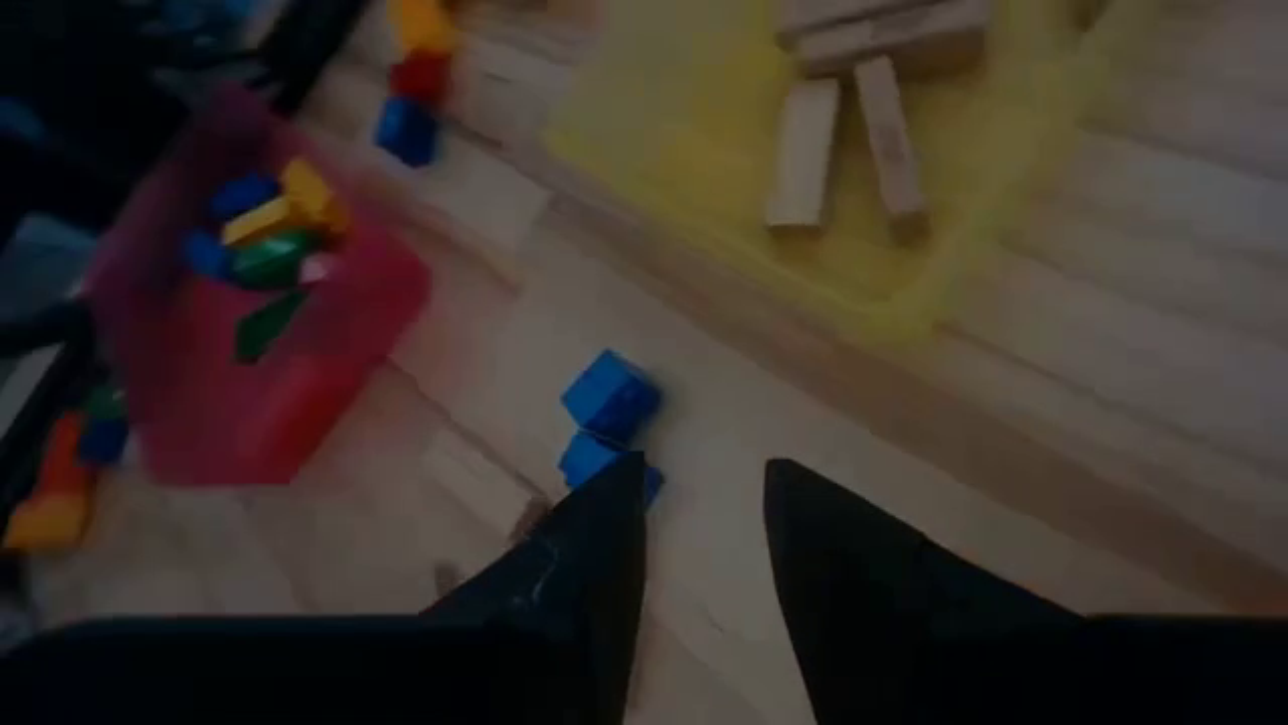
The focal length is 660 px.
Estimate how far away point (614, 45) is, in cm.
30.0
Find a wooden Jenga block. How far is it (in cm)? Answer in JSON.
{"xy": [874, 71], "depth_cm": 27.2}
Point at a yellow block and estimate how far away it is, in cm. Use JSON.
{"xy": [427, 31], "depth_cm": 44.5}
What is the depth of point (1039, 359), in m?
0.23
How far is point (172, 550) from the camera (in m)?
0.44
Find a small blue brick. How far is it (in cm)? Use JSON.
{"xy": [610, 399], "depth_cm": 27.6}
